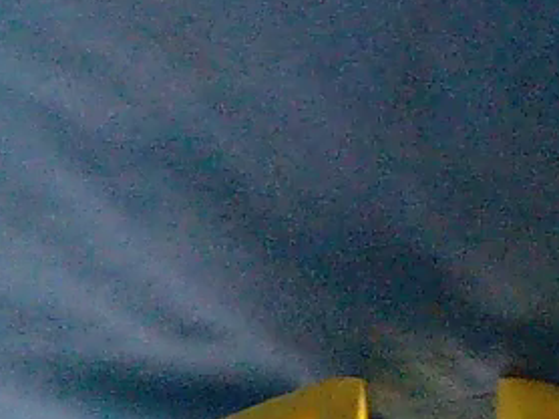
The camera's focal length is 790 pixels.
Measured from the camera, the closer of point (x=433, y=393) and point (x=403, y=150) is point (x=403, y=150).
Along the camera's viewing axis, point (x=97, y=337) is 0.128 m out.
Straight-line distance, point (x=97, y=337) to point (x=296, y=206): 0.049 m.
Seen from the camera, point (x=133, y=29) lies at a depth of 0.087 m.
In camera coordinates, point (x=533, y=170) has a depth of 0.076 m.
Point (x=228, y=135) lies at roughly 0.090 m from the camera.
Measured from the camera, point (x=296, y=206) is 0.093 m away.
